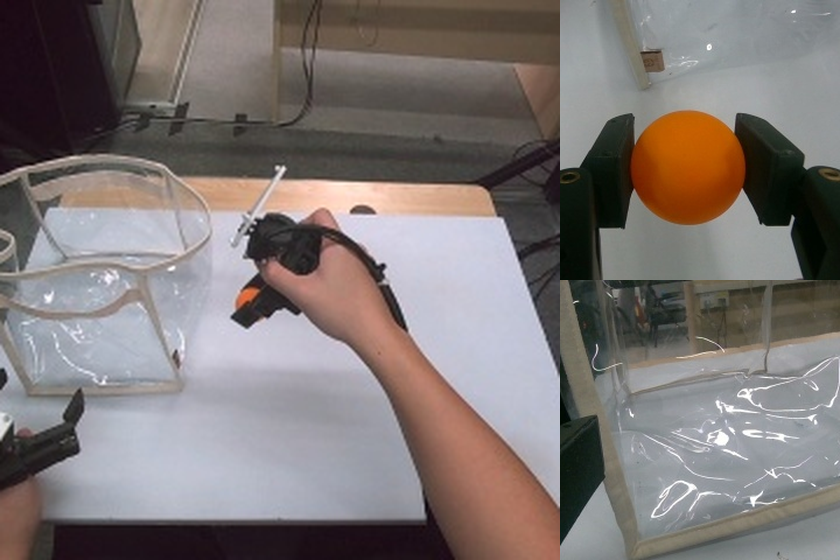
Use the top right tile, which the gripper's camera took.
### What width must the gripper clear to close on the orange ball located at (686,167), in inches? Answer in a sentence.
Edge to edge, the orange ball located at (686,167) spans 1.6 inches.

